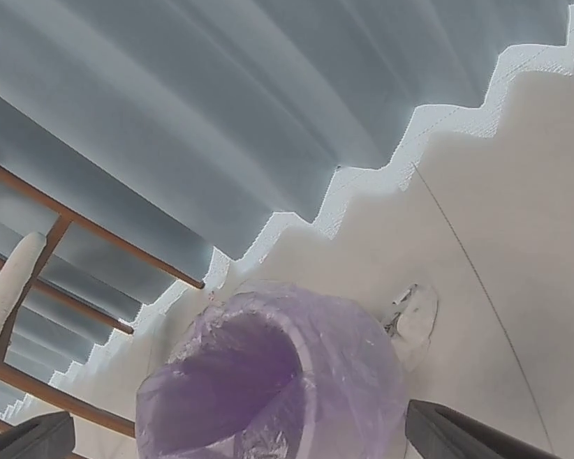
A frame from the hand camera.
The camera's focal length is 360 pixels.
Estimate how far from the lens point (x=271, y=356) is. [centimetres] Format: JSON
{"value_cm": 39.0}
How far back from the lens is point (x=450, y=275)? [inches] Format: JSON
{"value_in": 19.5}
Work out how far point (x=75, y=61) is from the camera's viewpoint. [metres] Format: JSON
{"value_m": 0.537}
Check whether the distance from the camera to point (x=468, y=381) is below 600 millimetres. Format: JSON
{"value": true}
